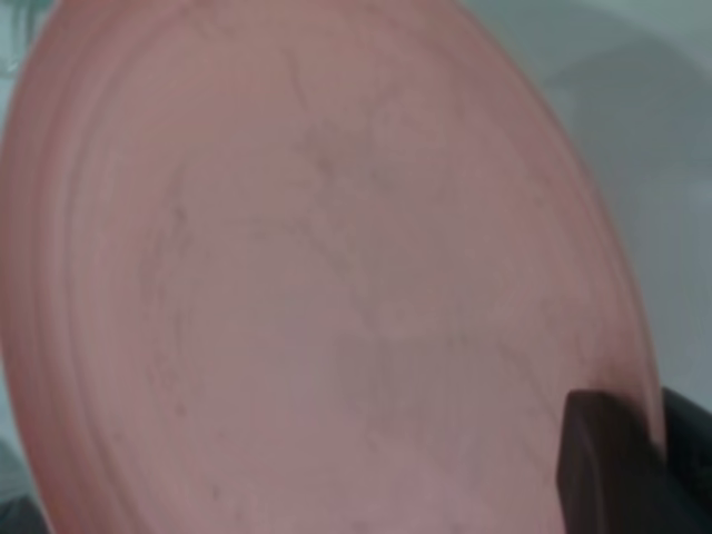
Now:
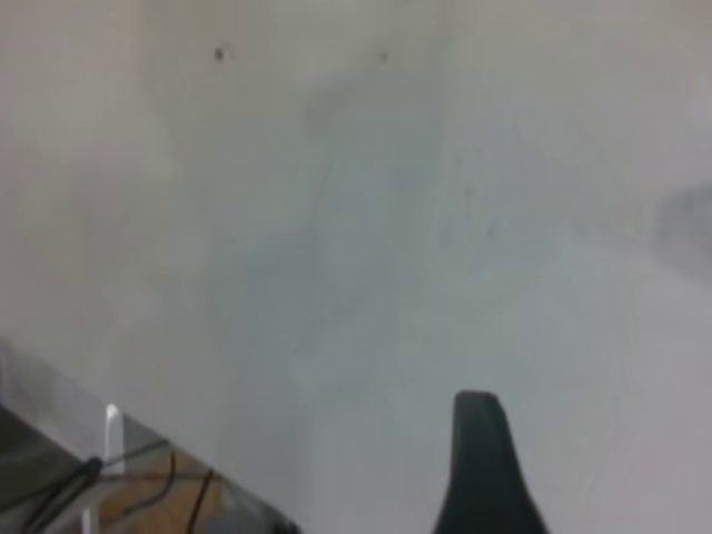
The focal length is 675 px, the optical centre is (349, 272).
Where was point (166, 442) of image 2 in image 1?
out of view
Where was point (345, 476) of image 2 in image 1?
out of view
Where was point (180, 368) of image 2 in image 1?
out of view
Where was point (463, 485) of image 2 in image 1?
on the gripper
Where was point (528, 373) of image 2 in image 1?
out of view
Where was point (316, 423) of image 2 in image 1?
out of view
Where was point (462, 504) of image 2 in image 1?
on the gripper
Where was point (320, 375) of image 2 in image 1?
out of view
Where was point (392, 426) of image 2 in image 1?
out of view
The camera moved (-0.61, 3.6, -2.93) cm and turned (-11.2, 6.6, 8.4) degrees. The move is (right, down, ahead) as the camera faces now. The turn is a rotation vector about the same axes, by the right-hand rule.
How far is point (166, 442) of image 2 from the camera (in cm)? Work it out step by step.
Match in image 1: out of view, so can't triangulate
Depth by eye ≈ 41.9 cm
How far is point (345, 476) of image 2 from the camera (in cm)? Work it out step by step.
Match in image 1: out of view, so can't triangulate
Depth by eye ≈ 34.1 cm
